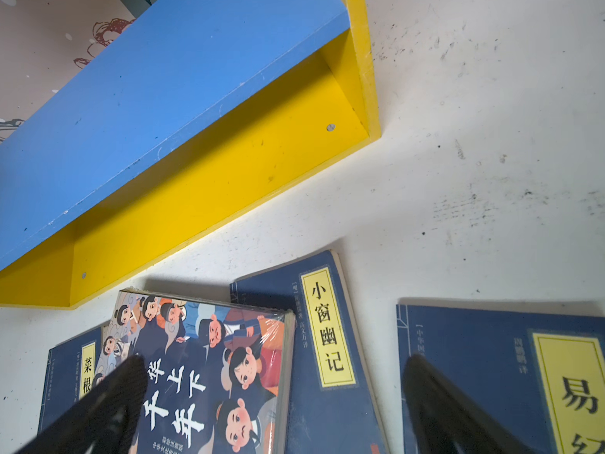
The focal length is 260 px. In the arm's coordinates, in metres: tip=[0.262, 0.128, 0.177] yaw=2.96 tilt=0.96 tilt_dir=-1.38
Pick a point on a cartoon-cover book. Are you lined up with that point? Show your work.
Cartoon-cover book: at (211, 372)
Spot straight below the gripper: (356, 348)
Error right in the image ≈ -0.133 m
Error up in the image ≈ -0.020 m
Image right, in the arm's axes = (cos(yaw), sin(yaw)) = (cos(2.96), sin(2.96)) = (-0.984, 0.181)
Image up, in the arm's axes = (-sin(yaw), cos(yaw)) = (-0.181, -0.984)
Move = error right × image right + error up × image up = -0.133 × (-0.984, 0.181) + (-0.020) × (-0.181, -0.984) = (0.134, -0.004) m
Target = tip + move = (0.262, 0.128) + (0.134, -0.004) = (0.396, 0.124) m
Length of the move = √(0.134² + (-0.004)²) = 0.134 m
Lined up (within 0.02 m)? 0.134 ≥ 0.02, so no
